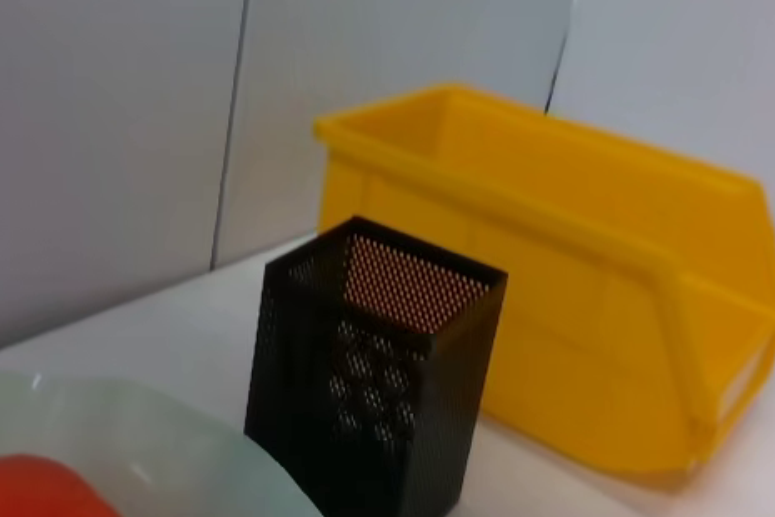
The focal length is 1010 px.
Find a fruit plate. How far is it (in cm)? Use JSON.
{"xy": [179, 437], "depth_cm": 37.7}
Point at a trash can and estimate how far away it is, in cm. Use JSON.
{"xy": [577, 266], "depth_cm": 44.5}
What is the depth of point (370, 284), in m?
0.438
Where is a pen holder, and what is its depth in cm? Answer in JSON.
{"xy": [377, 399], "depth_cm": 36.4}
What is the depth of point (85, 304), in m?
0.539
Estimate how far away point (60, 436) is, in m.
0.377
